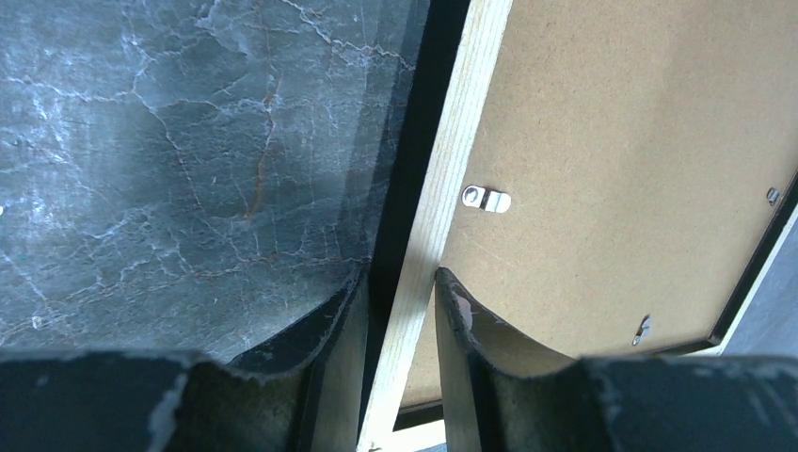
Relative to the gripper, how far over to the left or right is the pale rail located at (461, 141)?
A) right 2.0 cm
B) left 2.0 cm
A) right 2.0 cm
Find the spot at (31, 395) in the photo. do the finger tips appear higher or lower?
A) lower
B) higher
B) higher
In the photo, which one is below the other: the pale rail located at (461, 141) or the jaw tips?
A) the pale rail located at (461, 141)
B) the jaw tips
B) the jaw tips
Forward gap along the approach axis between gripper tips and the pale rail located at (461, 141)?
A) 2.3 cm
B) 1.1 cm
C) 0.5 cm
A) 2.3 cm
